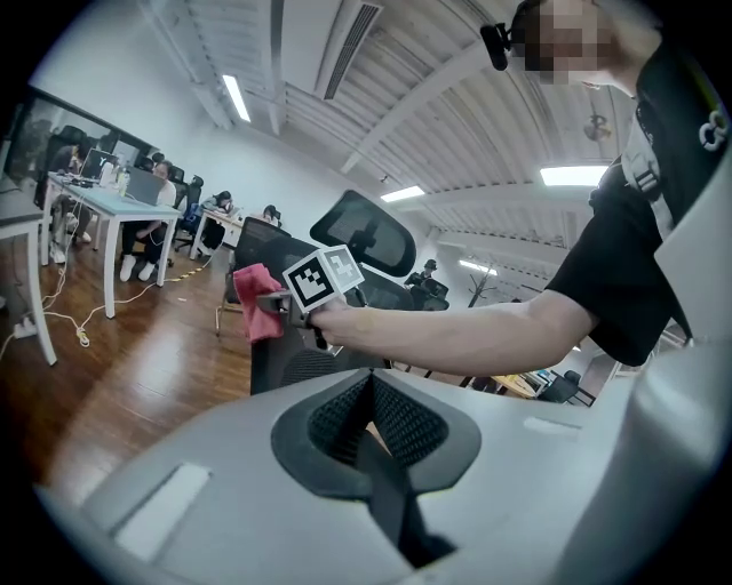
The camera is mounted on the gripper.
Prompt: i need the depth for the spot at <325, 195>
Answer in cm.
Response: The depth of the spot at <325, 195> is 340 centimetres.

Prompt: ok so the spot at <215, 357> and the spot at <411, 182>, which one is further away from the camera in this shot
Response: Between the spot at <215, 357> and the spot at <411, 182>, the object deeper in the scene is the spot at <411, 182>.

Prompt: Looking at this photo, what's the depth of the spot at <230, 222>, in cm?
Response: The spot at <230, 222> appears at a camera distance of 189 centimetres.

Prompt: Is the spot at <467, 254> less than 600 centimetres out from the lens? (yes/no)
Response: yes

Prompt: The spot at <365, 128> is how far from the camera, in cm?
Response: In this image, the depth of the spot at <365, 128> is roughly 209 centimetres.

